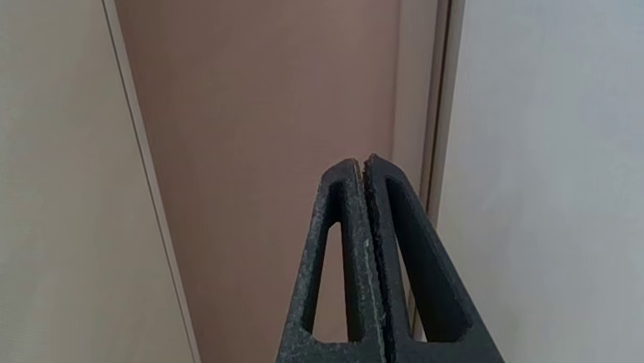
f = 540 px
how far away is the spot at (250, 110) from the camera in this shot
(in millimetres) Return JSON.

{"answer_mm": 574}

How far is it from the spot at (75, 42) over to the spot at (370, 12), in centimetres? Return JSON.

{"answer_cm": 27.7}

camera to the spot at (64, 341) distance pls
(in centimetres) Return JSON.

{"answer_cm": 31.2}

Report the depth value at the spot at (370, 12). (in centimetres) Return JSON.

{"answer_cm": 52.1}

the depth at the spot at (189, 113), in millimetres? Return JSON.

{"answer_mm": 575}

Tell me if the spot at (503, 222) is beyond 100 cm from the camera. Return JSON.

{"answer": false}

